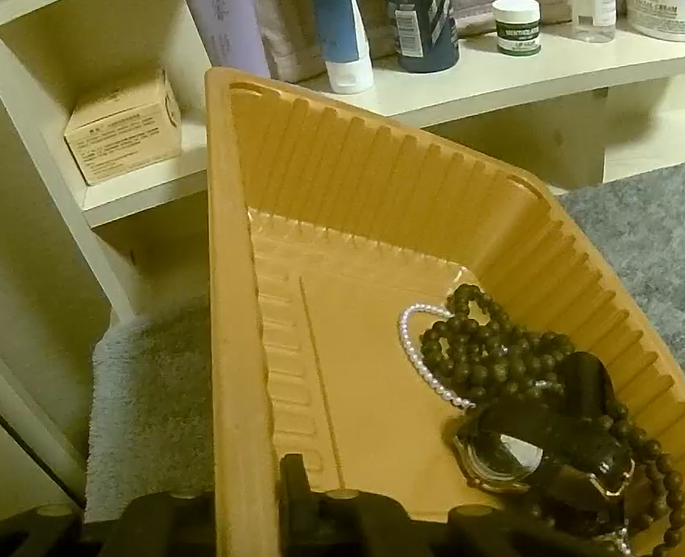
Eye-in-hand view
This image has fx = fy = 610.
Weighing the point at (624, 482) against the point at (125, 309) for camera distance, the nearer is the point at (624, 482).
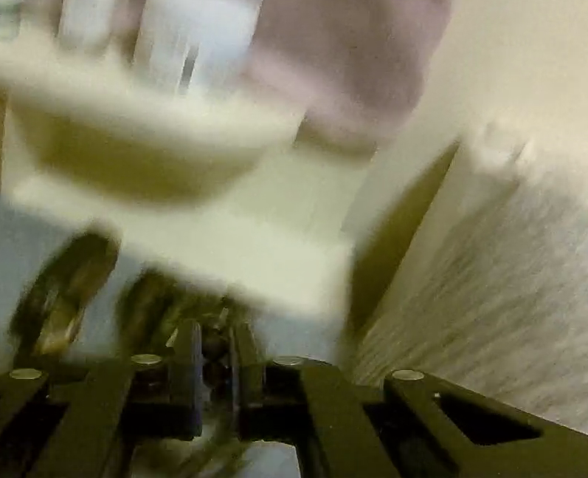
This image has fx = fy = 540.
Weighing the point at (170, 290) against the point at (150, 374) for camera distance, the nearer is the point at (150, 374).
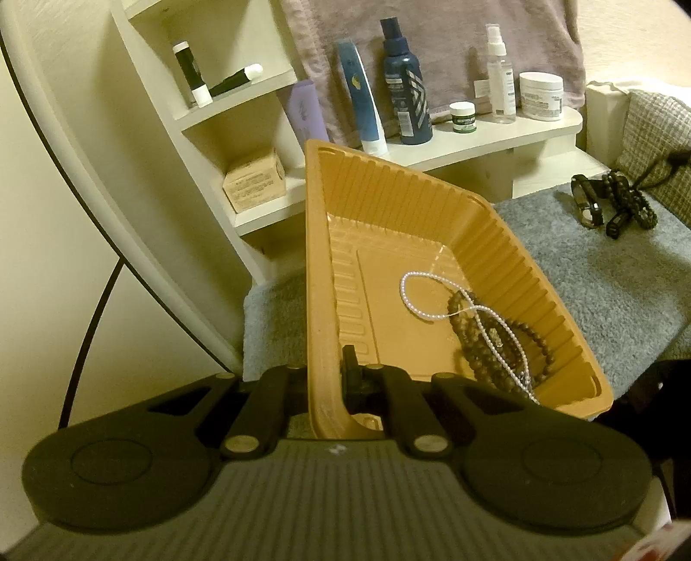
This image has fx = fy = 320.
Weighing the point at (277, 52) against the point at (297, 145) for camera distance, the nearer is the point at (277, 52).
